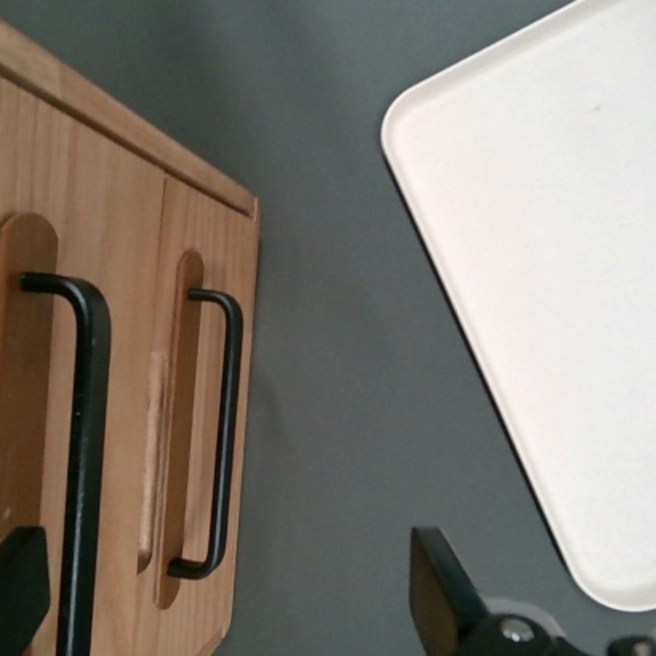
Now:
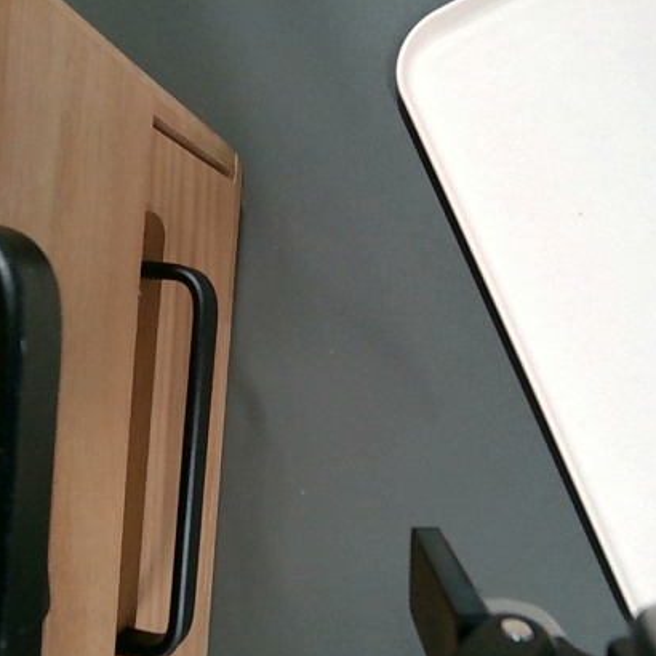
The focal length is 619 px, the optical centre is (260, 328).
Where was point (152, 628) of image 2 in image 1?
[194, 558]
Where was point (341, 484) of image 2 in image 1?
[340, 460]
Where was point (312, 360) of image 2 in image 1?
[317, 362]
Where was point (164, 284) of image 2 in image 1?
[203, 304]
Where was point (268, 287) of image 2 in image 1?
[281, 303]
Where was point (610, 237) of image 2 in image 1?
[548, 264]
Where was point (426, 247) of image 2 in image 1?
[406, 271]
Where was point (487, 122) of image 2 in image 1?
[452, 174]
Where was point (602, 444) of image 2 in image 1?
[543, 426]
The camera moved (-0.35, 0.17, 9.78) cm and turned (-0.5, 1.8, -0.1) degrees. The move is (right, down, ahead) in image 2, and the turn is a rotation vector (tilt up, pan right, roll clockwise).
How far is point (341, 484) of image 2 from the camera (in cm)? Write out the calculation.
In image 1: (340, 460)
Lens distortion: small
Without the rotation = (340, 460) rotated by (0.5, -1.8, 0.1) degrees = (320, 454)
Parallax in y = 454 - 484 = -30 px
Pixels from centre = 454 - 328 = 126 px
Depth = (focal length * move down - pixels from centre * move ahead) / parallax = (619 * 0.17 - 126 * 9.78) / (-30) = (105.23 - 1232.28) / (-30) = -1127.05 / (-30) = 37.6 cm
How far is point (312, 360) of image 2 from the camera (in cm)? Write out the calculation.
In image 1: (317, 362)
Lens distortion: small
Without the rotation = (317, 362) rotated by (0.5, -1.8, 0.1) degrees = (297, 357)
Parallax in x = 297 - 312 = -15 px
Pixels from centre = 297 - 260 = 37 px
Depth = (focal length * move right - pixels from centre * move ahead) / parallax = (619 * (-0.35) - 37 * 9.78) / (-15) = (-216.65 - 361.86) / (-15) = -578.51 / (-15) = 38.6 cm
